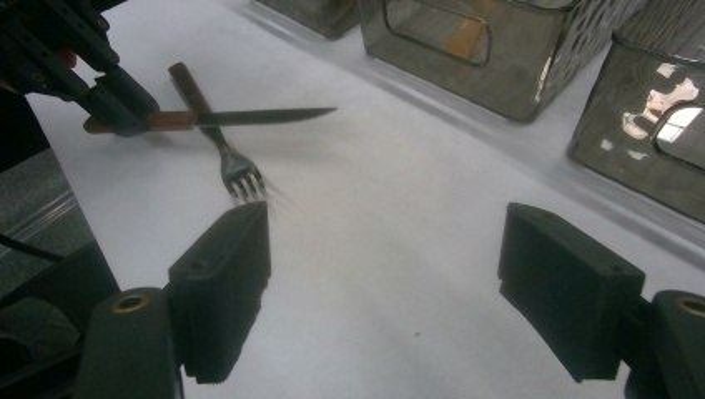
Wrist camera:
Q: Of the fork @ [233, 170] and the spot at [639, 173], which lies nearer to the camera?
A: spot at [639, 173]
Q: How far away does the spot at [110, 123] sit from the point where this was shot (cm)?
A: 25.3
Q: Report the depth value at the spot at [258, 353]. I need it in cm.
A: 17.9
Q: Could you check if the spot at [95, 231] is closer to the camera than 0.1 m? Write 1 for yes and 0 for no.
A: 0
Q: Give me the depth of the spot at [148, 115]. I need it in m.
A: 0.266
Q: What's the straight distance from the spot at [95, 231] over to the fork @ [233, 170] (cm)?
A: 10.1
